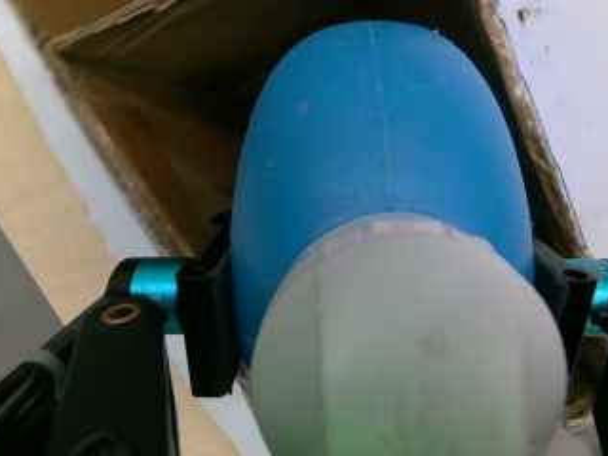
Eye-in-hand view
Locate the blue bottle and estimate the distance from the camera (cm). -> (x=384, y=133), 7.7 centimeters
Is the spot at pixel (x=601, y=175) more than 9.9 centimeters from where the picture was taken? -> yep
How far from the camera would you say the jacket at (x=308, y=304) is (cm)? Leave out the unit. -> not in frame
